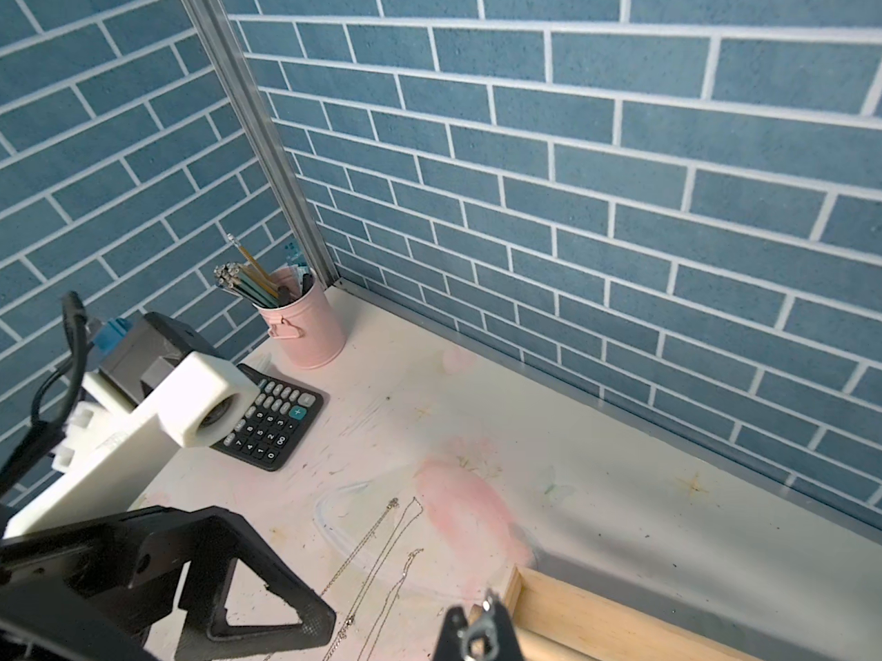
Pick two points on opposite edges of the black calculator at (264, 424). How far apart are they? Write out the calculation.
Actual span ~ 11.7 cm
Edge pixels: (249, 463), (282, 379)
Span in pixels = sqrt((282 - 249)**2 + (463 - 379)**2) = 90 px
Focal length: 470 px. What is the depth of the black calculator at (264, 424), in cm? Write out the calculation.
Depth = focal length * actual span / span in pixels = 470 * 11.7 / 90 = 61.1 cm
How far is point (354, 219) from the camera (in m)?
0.723
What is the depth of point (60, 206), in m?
0.561
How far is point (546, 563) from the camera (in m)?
0.476
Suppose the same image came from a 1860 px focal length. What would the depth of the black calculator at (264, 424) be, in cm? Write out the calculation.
Depth = focal length * actual span / span in pixels = 1860 * 11.7 / 90 = 241.8 cm
